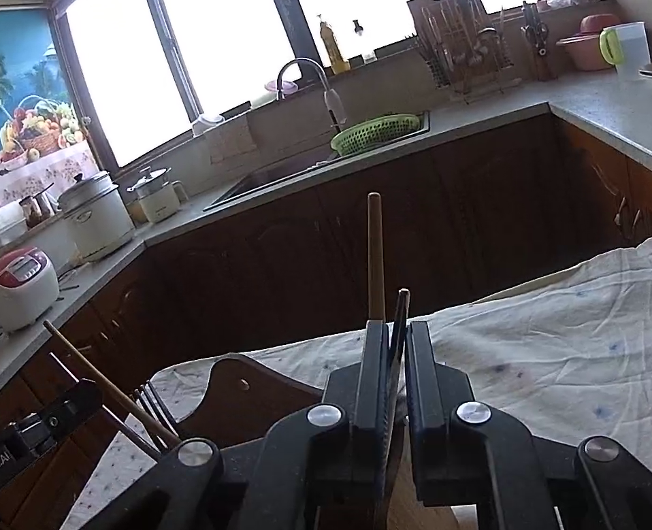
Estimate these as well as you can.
1. Which is closer to the camera if you compare the fork at (158, 401) and pixel (251, 262)? If it isn't there, say 'null'.
The fork at (158, 401).
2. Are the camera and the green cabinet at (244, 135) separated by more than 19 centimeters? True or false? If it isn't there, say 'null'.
null
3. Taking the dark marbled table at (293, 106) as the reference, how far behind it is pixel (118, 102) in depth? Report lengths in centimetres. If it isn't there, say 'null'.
null
4. Camera-to-pixel (404, 135) range? Report lengths in centimetres.
Around 121 centimeters.
